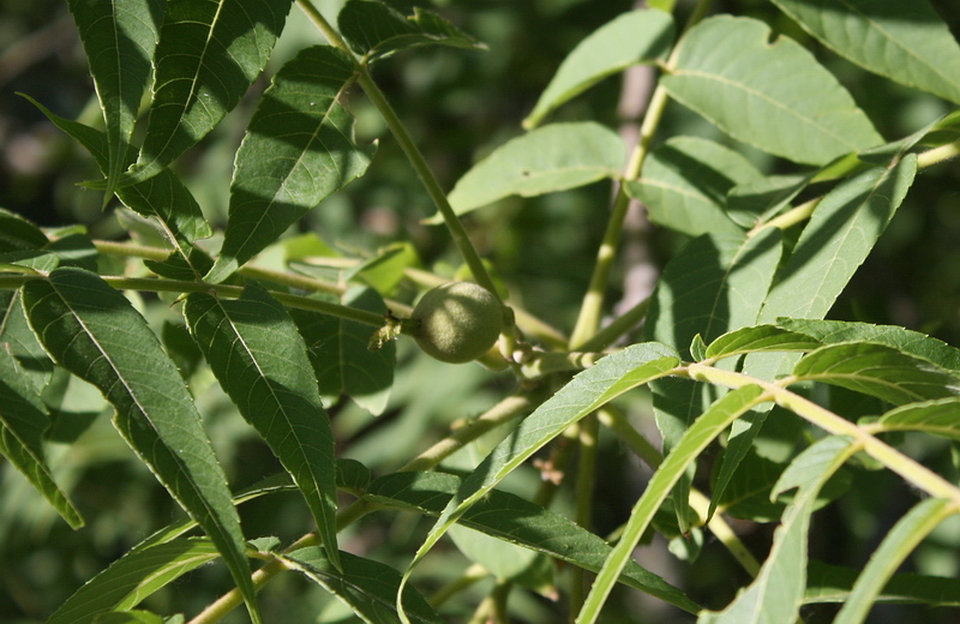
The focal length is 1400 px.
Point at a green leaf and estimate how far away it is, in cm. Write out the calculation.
Location: (519, 526)
Edge pixels: (379, 478), (696, 605)
Span in pixels = sqrt((696 - 379)**2 + (605 - 478)**2) = 341 px
Actual span ~ 8.1 cm
Distance = focal length * actual span / span in pixels = 1400 * 8.1 / 341 = 33.3 cm
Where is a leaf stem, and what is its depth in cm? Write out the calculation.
Location: (471, 432)
Edge pixels: (399, 471), (529, 397)
Span in pixels = sqrt((529 - 399)**2 + (471 - 397)**2) = 150 px
Actual span ~ 4.2 cm
Distance = focal length * actual span / span in pixels = 1400 * 4.2 / 150 = 39.2 cm
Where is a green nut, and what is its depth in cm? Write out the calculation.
Location: (457, 322)
Edge pixels: (412, 333), (502, 311)
Span in pixels = sqrt((502 - 412)**2 + (333 - 311)**2) = 93 px
Actual span ~ 2.5 cm
Distance = focal length * actual span / span in pixels = 1400 * 2.5 / 93 = 37.6 cm
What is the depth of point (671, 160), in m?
0.456
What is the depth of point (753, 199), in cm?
40.6
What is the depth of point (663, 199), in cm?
45.0
